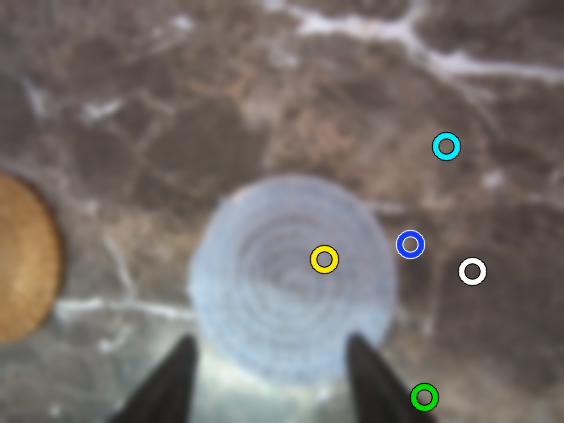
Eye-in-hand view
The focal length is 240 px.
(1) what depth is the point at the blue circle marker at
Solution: 123 mm
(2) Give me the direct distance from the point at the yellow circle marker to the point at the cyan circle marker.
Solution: 79 mm
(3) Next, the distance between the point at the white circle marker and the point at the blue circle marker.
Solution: 30 mm
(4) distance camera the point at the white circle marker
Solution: 121 mm
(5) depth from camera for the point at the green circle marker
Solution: 125 mm
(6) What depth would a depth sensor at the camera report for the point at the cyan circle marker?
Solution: 120 mm
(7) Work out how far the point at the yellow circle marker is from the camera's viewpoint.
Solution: 123 mm
